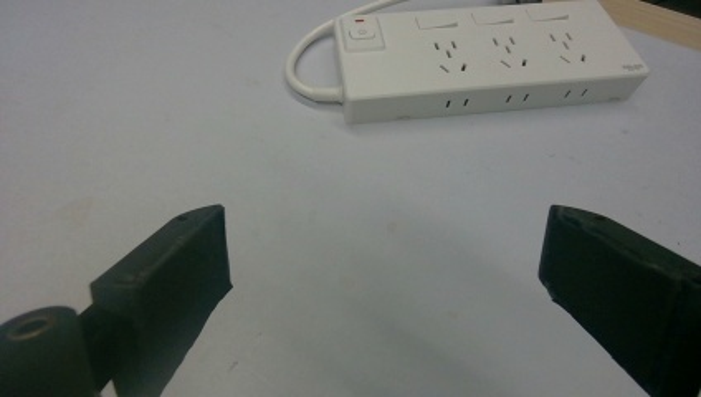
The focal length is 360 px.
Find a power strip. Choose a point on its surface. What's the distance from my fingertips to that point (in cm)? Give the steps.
Where the fingertips would meet: at (378, 219), depth ≈ 11.2 cm
Power strip: at (447, 62), depth ≈ 24.8 cm
Ahead = object depth − fingertip depth = 24.8 − 11.2 = 13.6 cm
Right of the fingertips ≈ 5.8 cm
Down from the fingertips ≈ -10.0 cm
Straight-line distance = √(ahead² + right² + down²) = √(13.6² + 5.8² + (-10.0)²) = 17.8 cm
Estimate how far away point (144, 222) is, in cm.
21.1
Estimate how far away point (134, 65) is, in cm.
27.6
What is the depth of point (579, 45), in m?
0.26
